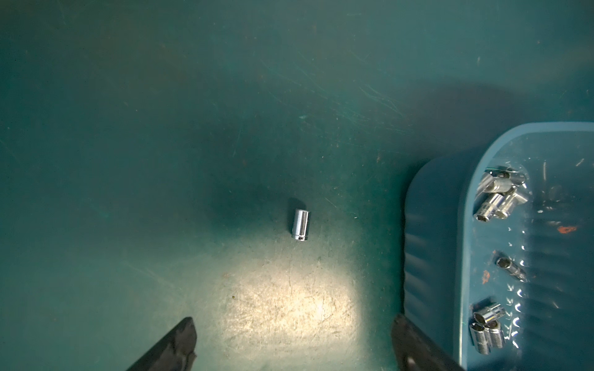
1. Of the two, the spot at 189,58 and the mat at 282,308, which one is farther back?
the mat at 282,308
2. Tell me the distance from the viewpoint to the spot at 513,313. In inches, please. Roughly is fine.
approx. 8 inches
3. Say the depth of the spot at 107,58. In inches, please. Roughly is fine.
approx. 5 inches
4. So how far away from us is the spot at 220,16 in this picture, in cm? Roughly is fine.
approx. 14 centimetres
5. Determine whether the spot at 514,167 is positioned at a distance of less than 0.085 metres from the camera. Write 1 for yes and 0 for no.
0
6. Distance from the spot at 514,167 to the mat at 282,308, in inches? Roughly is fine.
approx. 9 inches
